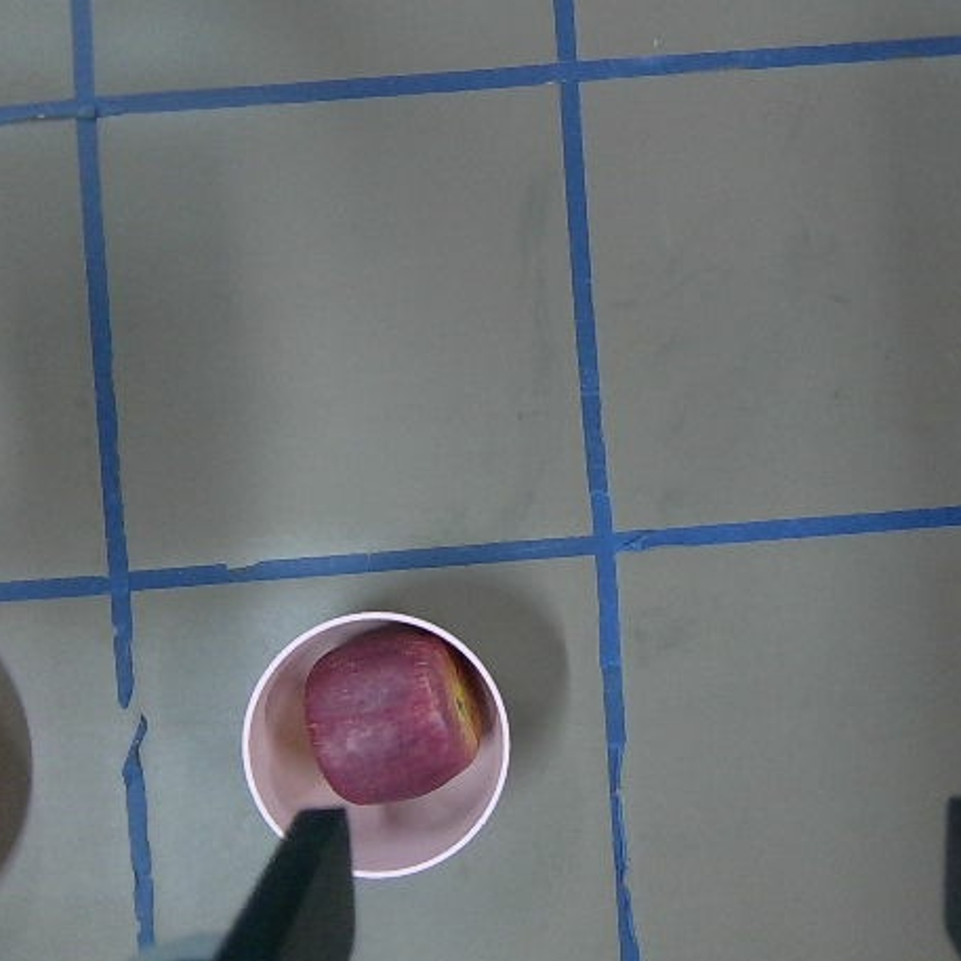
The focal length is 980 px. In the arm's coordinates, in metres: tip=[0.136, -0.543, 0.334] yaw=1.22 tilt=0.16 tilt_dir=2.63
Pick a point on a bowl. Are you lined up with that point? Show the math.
Bowl: at (404, 837)
Going straight down, the gripper lands at: (585, 623)
Gap right in the picture: about -0.088 m
Gap up in the picture: about -0.096 m
Picture right, in the arm's axes = (cos(yaw), sin(yaw)) = (cos(1.22), sin(1.22)) = (0.344, 0.939)
Picture up, in the arm's axes = (-sin(yaw), cos(yaw)) = (-0.939, 0.344)
Move = gap right * picture right + gap up * picture up = -0.088 * (0.344, 0.939) + (-0.096) * (-0.939, 0.344) = (0.060, -0.116) m
New position = tip + move = (0.136, -0.543) + (0.060, -0.116) = (0.196, -0.659) m
Length of the move = sqrt(0.060^2 + (-0.116)^2) = 0.131 m
Lined up (within 0.02 m)? 0.131 >= 0.02, so no
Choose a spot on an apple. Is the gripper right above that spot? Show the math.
Apple: at (390, 701)
Going straight down, the gripper lands at: (585, 623)
Gap right in the picture: about -0.088 m
Gap up in the picture: about -0.026 m
Picture right, in the arm's axes = (cos(yaw), sin(yaw)) = (cos(1.22), sin(1.22)) = (0.344, 0.939)
Picture up, in the arm's axes = (-sin(yaw), cos(yaw)) = (-0.939, 0.344)
Move = gap right * picture right + gap up * picture up = -0.088 * (0.344, 0.939) + (-0.026) * (-0.939, 0.344) = (-0.006, -0.092) m
New position = tip + move = (0.136, -0.543) + (-0.006, -0.092) = (0.130, -0.635) m
Length of the move = sqrt((-0.006)^2 + (-0.092)^2) = 0.092 m
Lined up (within 0.02 m)? 0.092 >= 0.02, so no
